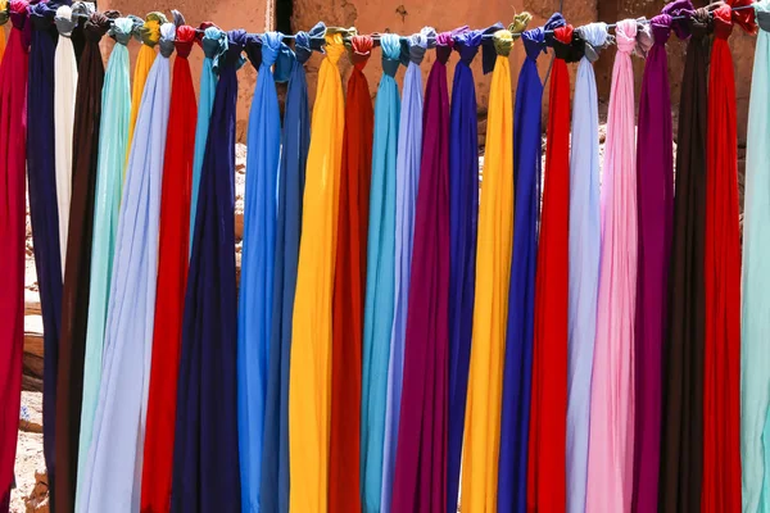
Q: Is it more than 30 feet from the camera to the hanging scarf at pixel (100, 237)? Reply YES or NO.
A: NO.
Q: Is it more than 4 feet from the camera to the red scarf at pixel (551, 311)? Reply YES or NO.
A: YES.
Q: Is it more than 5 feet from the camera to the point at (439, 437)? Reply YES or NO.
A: YES.
